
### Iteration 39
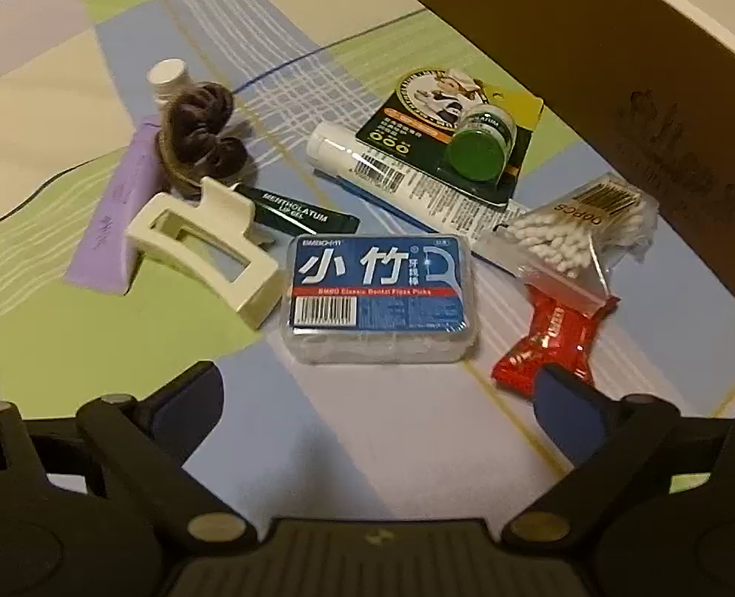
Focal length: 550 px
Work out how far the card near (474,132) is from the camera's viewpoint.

roughly 10.7 inches

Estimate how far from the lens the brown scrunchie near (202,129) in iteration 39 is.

roughly 10.9 inches


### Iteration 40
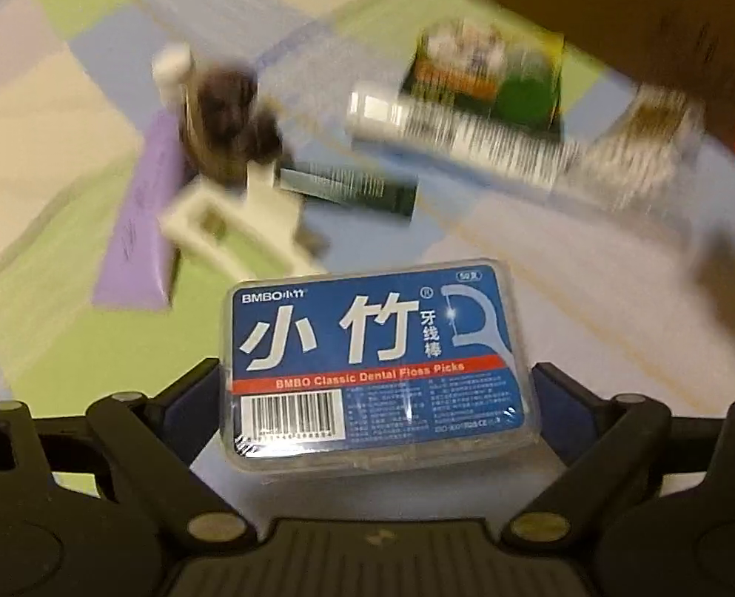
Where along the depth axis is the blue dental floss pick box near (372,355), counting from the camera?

roughly 5.6 inches

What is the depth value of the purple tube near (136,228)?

roughly 10.2 inches


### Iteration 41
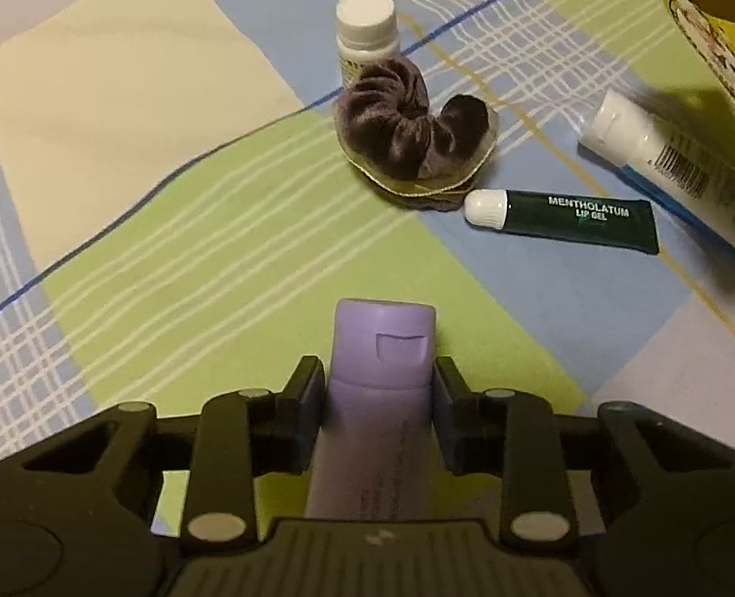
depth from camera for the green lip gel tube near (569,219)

roughly 8.0 inches

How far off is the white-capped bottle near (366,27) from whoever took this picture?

roughly 7.9 inches


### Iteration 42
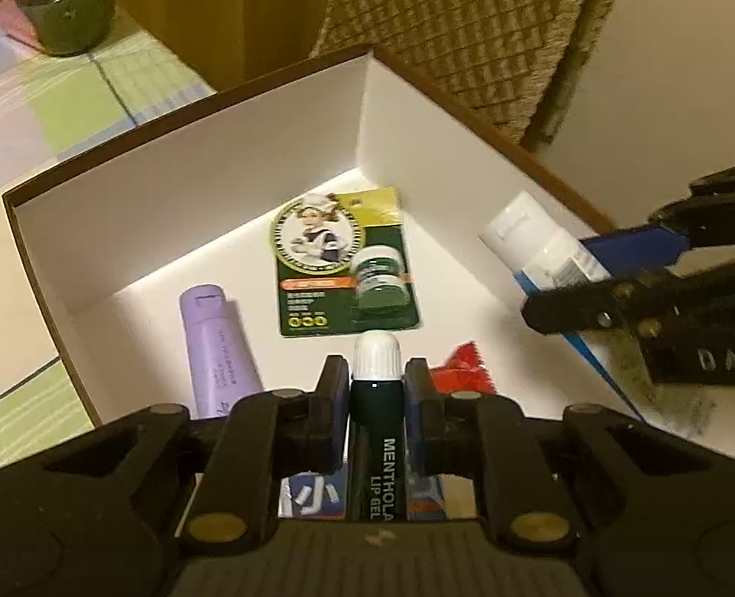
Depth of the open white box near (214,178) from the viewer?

roughly 12.8 inches


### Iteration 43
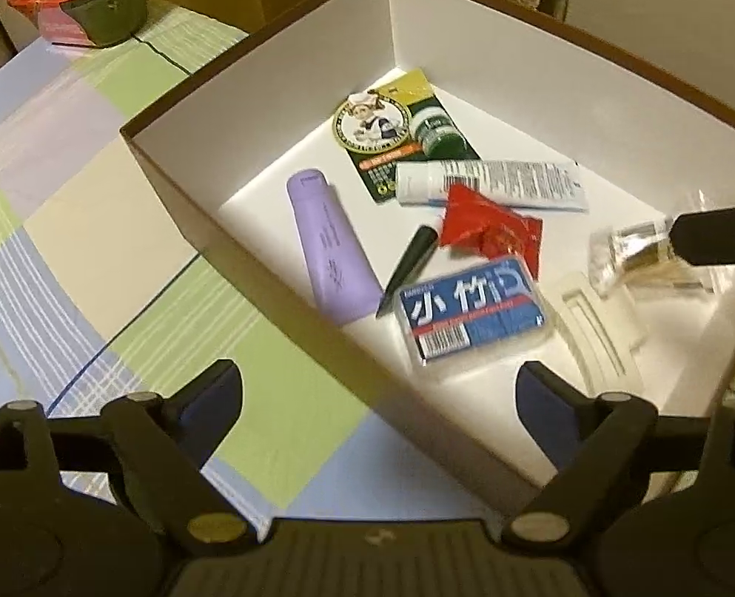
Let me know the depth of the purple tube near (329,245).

roughly 14.2 inches

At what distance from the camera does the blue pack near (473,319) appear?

roughly 12.3 inches


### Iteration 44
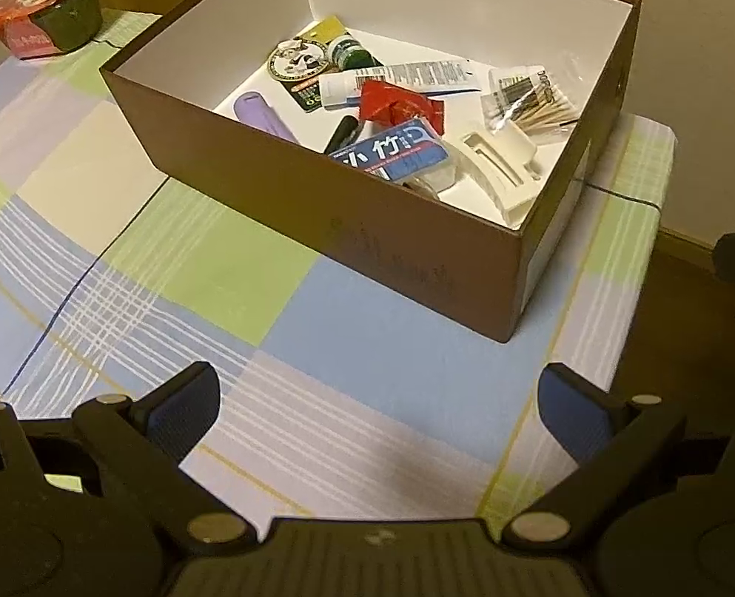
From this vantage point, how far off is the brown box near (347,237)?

roughly 13.4 inches

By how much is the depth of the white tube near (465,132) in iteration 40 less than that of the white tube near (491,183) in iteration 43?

4.3 inches

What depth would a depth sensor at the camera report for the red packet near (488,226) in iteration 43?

roughly 13.5 inches

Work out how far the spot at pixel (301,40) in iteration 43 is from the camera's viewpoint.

roughly 14.3 inches

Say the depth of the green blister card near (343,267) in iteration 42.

roughly 14.5 inches

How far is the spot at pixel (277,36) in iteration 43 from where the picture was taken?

roughly 13.6 inches

